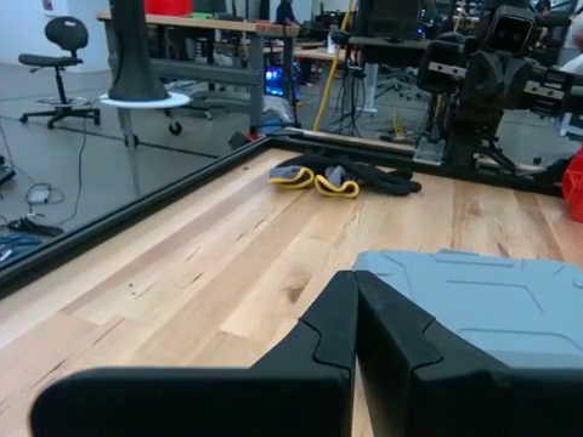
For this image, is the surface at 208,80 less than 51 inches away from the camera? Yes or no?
No

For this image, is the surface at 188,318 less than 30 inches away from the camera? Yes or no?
Yes

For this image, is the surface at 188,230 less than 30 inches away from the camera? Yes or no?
Yes

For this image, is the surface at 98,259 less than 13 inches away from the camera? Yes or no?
No

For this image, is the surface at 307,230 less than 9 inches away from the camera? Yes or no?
No

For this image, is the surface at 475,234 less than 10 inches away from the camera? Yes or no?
No

